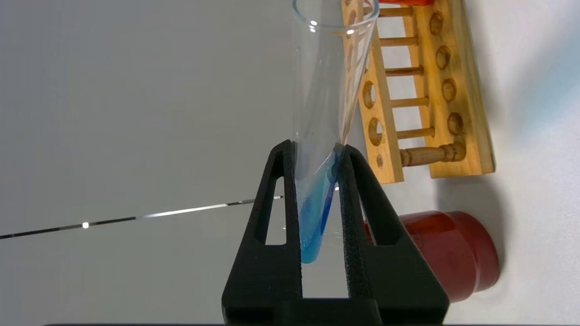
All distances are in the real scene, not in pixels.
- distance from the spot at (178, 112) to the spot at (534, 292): 16.6 in.
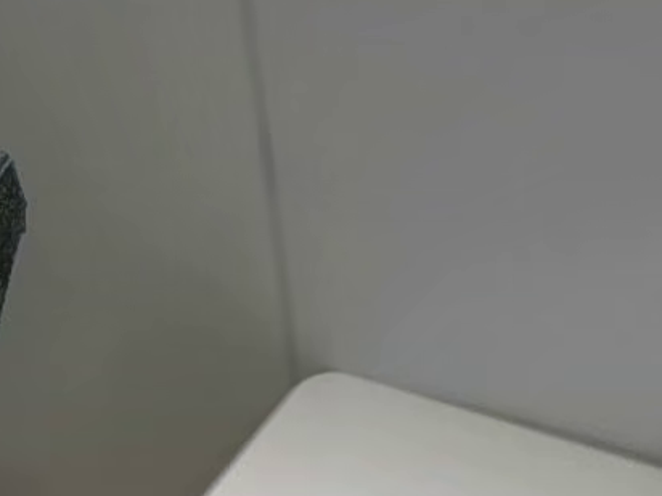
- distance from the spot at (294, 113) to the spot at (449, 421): 8.8 in.
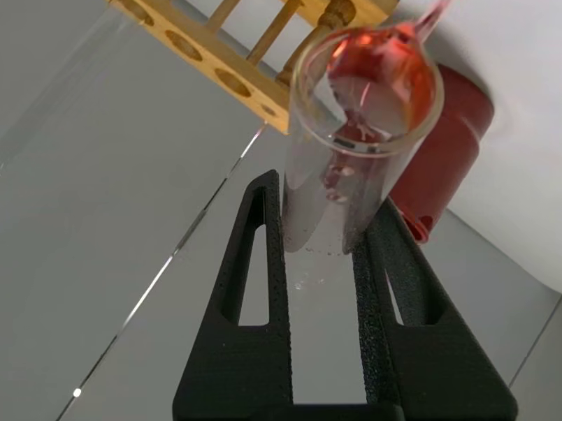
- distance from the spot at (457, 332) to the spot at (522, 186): 12.2 in.
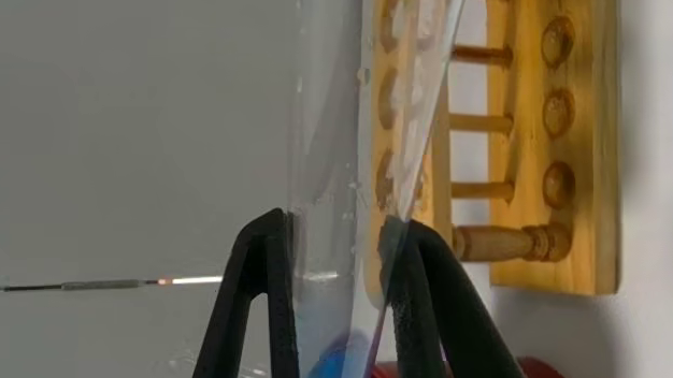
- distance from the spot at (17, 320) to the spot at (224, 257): 5.3 in.
